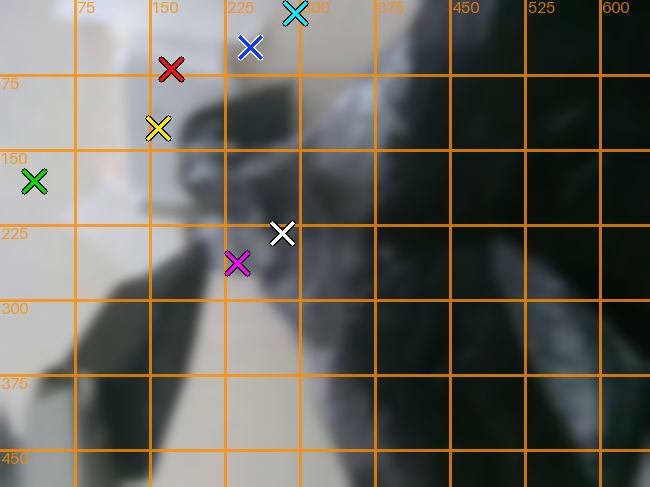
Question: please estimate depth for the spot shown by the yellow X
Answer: 16.3 cm

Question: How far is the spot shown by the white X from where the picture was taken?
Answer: 14.2 cm

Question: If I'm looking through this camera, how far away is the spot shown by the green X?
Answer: 21.4 cm

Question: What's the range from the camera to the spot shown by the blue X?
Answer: 15.4 cm

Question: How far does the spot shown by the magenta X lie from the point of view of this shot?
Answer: 14.5 cm

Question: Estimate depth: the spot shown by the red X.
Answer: 15.4 cm

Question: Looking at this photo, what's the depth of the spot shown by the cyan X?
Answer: 14.8 cm

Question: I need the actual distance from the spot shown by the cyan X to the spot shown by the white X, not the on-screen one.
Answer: 6.2 cm

